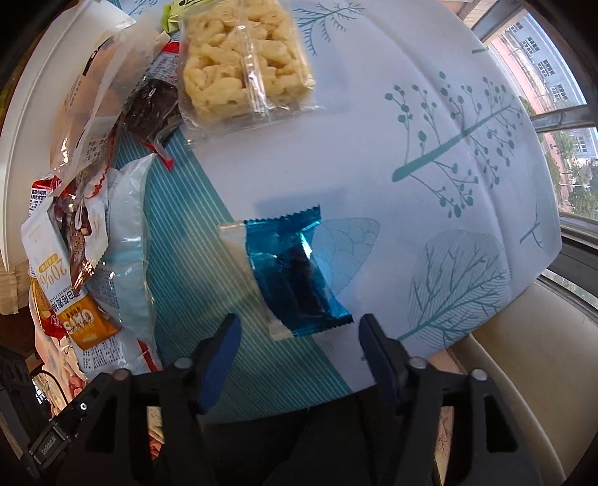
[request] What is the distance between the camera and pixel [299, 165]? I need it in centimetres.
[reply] 11.5 centimetres
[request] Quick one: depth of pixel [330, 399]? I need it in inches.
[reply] 6.3 inches
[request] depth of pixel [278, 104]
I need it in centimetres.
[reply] 8.3 centimetres
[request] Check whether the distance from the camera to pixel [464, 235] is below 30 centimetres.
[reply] yes
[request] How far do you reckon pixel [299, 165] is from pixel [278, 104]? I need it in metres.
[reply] 0.037 metres
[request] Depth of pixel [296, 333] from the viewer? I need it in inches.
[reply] 5.1 inches
